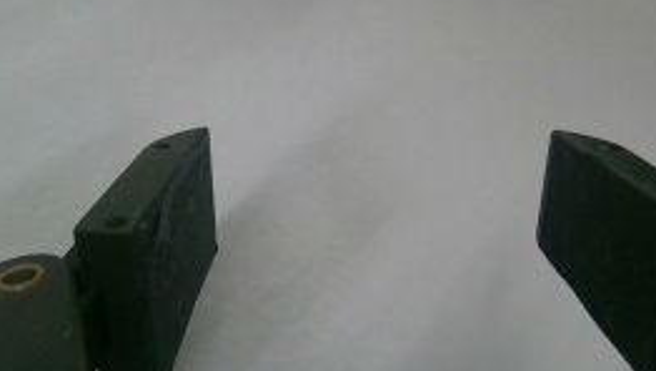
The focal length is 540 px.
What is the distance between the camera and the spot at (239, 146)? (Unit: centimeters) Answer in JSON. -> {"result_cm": 14}
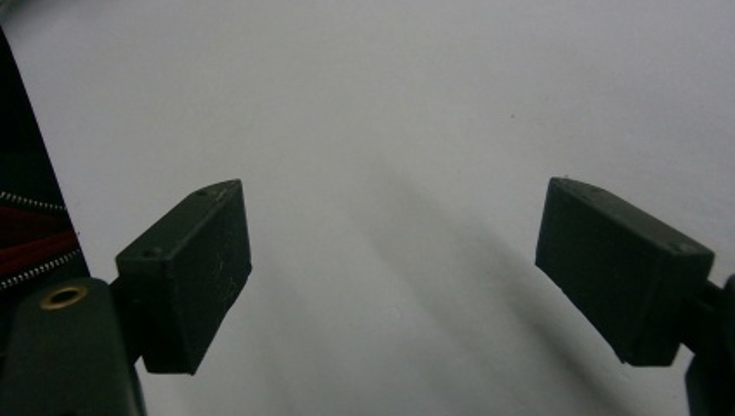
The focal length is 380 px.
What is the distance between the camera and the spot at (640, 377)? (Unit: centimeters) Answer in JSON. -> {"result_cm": 10}
